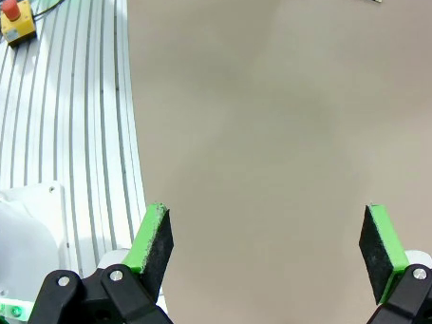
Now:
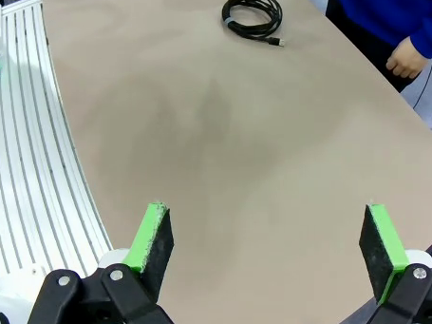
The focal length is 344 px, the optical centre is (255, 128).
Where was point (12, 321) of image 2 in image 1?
[1, 227]
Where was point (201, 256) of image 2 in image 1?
[242, 201]
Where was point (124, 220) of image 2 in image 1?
[162, 142]
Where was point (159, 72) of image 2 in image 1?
[238, 1]
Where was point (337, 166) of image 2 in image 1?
[422, 137]
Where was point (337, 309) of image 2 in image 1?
hidden
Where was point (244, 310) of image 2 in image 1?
[277, 280]
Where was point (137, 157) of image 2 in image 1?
[195, 78]
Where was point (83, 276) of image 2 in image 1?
[104, 205]
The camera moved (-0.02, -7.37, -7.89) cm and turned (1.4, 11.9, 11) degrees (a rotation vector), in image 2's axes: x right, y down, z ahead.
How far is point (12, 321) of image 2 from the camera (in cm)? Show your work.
Match in image 1: (1, 227)
Lens distortion: too large to triangulate
Depth by eye ≈ 31.5 cm
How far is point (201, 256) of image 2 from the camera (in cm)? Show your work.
Match in image 1: (242, 201)
Lens distortion: too large to triangulate
Depth by eye ≈ 43.2 cm
